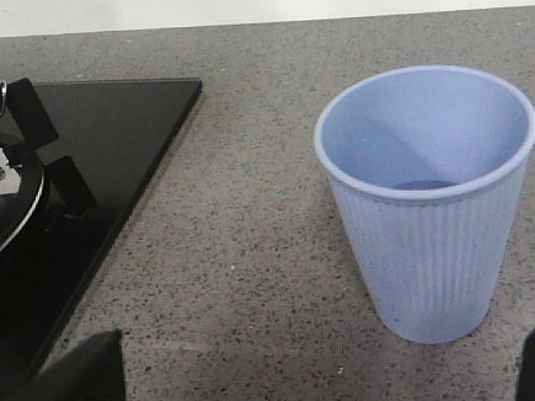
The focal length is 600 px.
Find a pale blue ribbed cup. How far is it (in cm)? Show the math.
Pixel: (422, 148)
Opposite edges: (376, 312), (444, 65)
Apparent span = √((444 - 376)² + (312 - 65)²) = 256 px
Actual span ≈ 11.5 cm
Distance = focal length × actual span / apparent span = 600 × 11.5 / 256 = 27.0 cm
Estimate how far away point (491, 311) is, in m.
0.292
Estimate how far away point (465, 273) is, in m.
0.239
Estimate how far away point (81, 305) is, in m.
0.335
